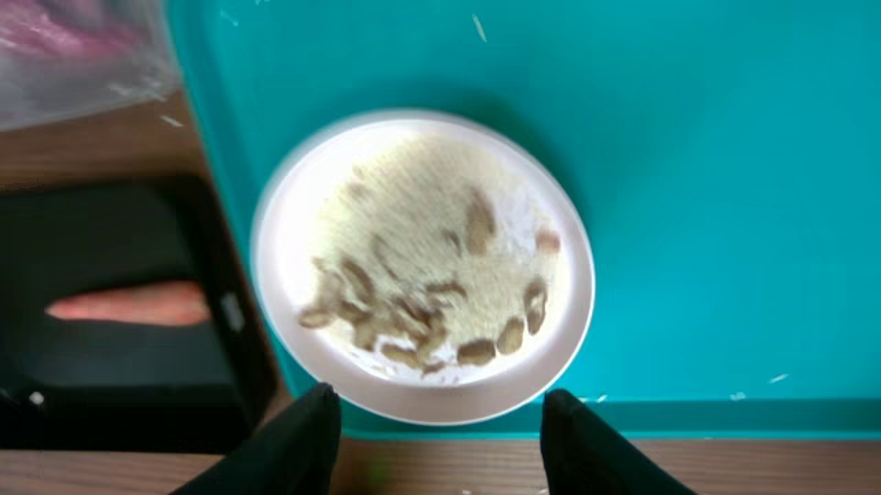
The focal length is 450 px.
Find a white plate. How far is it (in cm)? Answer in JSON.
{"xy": [269, 261], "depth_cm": 25.2}
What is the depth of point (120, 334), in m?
0.322
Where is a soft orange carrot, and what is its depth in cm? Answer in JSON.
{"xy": [131, 303], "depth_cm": 28.6}
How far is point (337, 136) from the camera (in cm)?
21.7
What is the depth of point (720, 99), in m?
0.198
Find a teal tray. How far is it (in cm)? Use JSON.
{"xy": [688, 164], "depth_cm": 21.0}
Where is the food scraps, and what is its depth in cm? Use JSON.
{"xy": [412, 310], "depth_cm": 24.8}
